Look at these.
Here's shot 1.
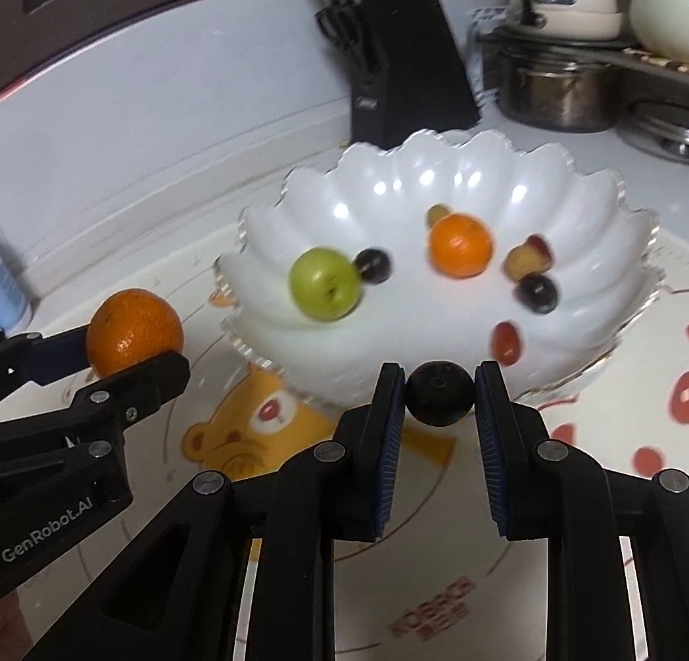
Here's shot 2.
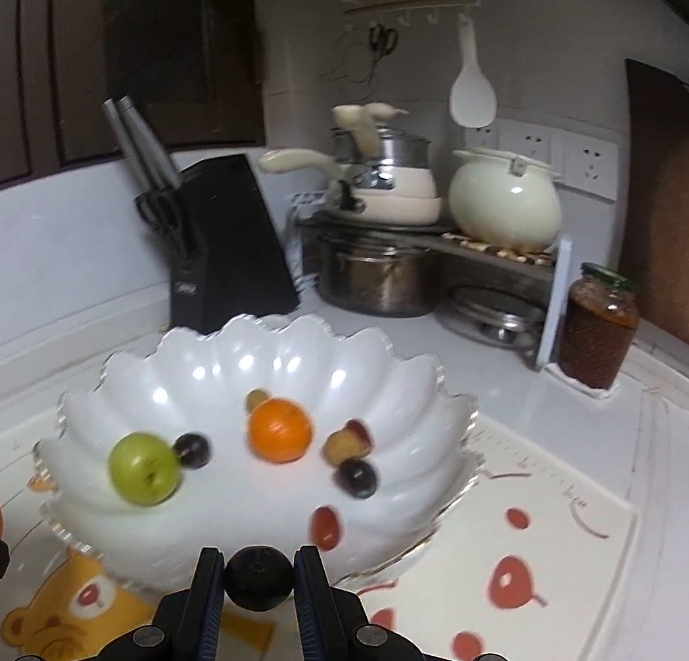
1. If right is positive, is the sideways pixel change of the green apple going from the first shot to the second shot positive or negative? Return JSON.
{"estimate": "negative"}
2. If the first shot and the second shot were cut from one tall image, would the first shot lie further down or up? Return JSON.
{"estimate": "down"}
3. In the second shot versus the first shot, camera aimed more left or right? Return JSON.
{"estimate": "right"}
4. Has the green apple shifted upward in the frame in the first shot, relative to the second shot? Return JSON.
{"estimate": "yes"}
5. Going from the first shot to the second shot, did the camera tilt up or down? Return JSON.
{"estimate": "up"}
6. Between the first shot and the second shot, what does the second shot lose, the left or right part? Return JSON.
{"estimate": "left"}
